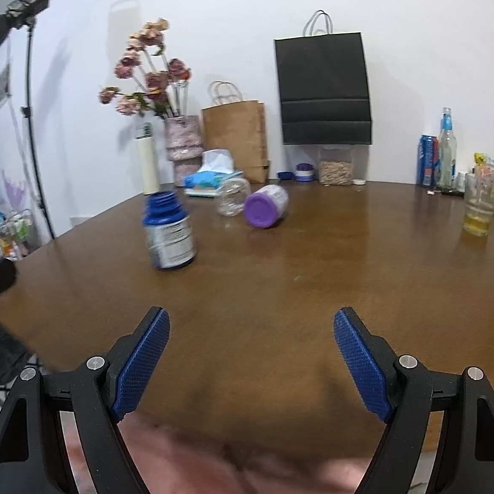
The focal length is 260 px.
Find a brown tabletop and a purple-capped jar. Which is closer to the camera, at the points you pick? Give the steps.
Brown tabletop: pixel (298, 282), depth ≈ 29.9 cm
Purple-capped jar: pixel (266, 206), depth ≈ 43.6 cm
Depths: 29.9 < 43.6
Closer to the camera: brown tabletop
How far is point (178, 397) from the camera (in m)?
0.166
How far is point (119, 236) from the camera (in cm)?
48.0
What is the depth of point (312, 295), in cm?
27.5
